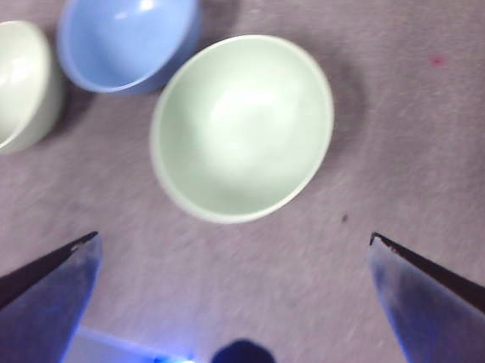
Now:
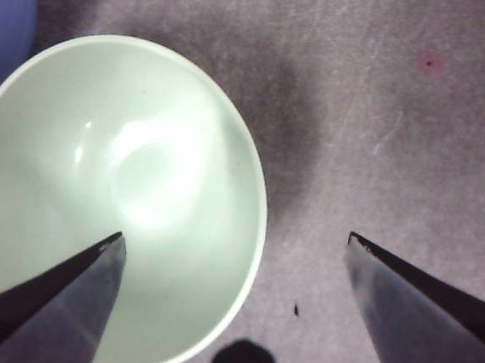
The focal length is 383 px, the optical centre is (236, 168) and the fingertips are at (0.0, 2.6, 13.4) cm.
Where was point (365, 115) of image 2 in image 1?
[395, 92]
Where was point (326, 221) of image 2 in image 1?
[369, 158]
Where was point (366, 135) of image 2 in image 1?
[396, 104]
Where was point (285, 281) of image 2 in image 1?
[338, 198]
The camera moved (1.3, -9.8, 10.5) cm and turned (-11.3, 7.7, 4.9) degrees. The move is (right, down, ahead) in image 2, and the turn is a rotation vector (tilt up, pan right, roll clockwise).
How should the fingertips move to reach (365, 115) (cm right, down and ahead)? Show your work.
In image 1: (395, 92)
Lens distortion: small
Corrected for the turn = (395, 92) rotated by (11.3, -7.7, -4.9) degrees = (335, 3)
Parallax in y = 3 - 115 = -112 px
Pixels from centre = 3 - 168 = -165 px
Depth = (focal length * move down - pixels from centre * move ahead) / parallax = (383 * (-9.8) - (-165) * 10.5) / (-112) = (-3753.4 - (-1732.5)) / (-112) = -2020.9 / (-112) = 18.0 cm
Right of the camera = (x - centre x) * depth / focal length = (365 - 236) * 18.0 / 383 = 6.1 cm
Down from the camera = (y - centre y) * depth / focal length = (115 - 168) * 18.0 / 383 = -2.5 cm
Offset = (right, down, depth) - fingertips = (6.1, -2.5, 18.0) - (0.0, 2.6, 13.4) = (6.1, -5.1, 4.6) cm
Between the fingers? no
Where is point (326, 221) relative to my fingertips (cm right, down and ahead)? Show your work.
In image 1: (369, 158)
Lens distortion: small
Corrected for the turn = (369, 158) rotated by (11.3, -7.7, -4.9) degrees = (312, 74)
Parallax in y = 74 - 221 = -147 px
Pixels from centre = 74 - 168 = -94 px
Depth = (focal length * move down - pixels from centre * move ahead) / parallax = (383 * (-9.8) - (-94) * 10.5) / (-147) = (-3753.4 - (-987)) / (-147) = -2766.4 / (-147) = 18.8 cm
Right of the camera = (x - centre x) * depth / focal length = (326 - 236) * 18.8 / 383 = 4.4 cm
Down from the camera = (y - centre y) * depth / focal length = (221 - 168) * 18.8 / 383 = 2.6 cm
Offset = (right, down, depth) - fingertips = (4.4, 2.6, 18.8) - (0.0, 2.6, 13.4) = (4.4, 0.0, 5.4) cm
Between the fingers? no
